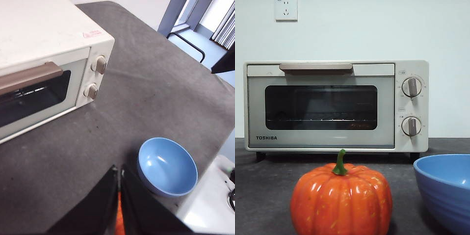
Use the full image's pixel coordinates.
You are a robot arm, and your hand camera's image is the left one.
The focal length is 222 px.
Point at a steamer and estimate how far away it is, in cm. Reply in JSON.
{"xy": [22, 44], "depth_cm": 33.5}
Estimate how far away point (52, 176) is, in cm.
43.1
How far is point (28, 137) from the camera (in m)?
0.470
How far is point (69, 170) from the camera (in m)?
0.451
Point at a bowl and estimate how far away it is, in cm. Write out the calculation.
Pixel: (167, 167)
Opposite edges: (136, 167), (196, 167)
Apparent size = 196 - 136 = 60 px
Physical size ≈ 13.5 cm
Distance from the camera = focal length * physical size / apparent size = 222 * 13.5 / 60 = 50.0 cm
